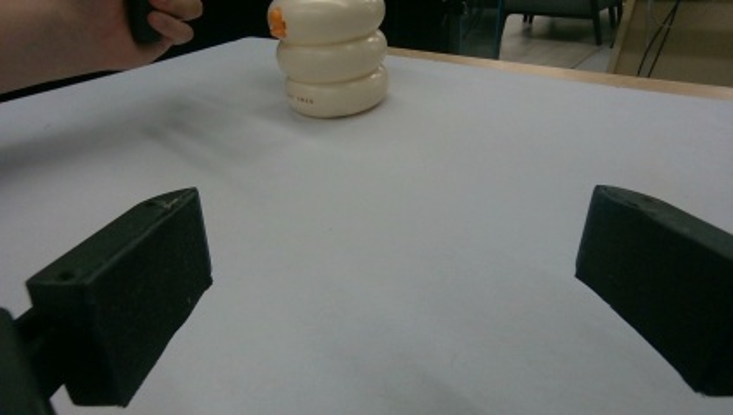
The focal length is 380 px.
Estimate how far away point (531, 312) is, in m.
0.16
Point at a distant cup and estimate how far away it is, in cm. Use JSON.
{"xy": [334, 59], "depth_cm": 31.3}
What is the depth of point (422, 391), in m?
0.14
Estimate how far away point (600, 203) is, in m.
0.08
